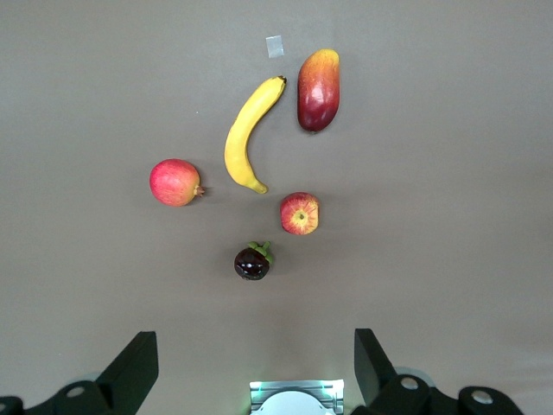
### Find which of pixel 135,317 and pixel 184,71 lies farther from the camera.
A: pixel 135,317
B: pixel 184,71
A

### Tell me which of pixel 367,341 and pixel 458,264 is more distant from the lens.
A: pixel 367,341
B: pixel 458,264
B

### Range to pixel 334,334?
A: 53.9 inches
B: 12.7 inches
C: 6.2 inches
D: 26.2 inches
D

### Please tell me the depth of pixel 160,220 as seen from the camera.
A: 53.5 inches
B: 35.7 inches
C: 23.8 inches
D: 15.9 inches
C

### camera to pixel 142,264 distance pls
A: 14.4 inches
B: 24.8 inches
C: 8.3 inches
D: 42.9 inches
B

### Give the 3D distance separating pixel 334,334 and pixel 142,264.
A: 10.8 inches
B: 15.7 inches
B

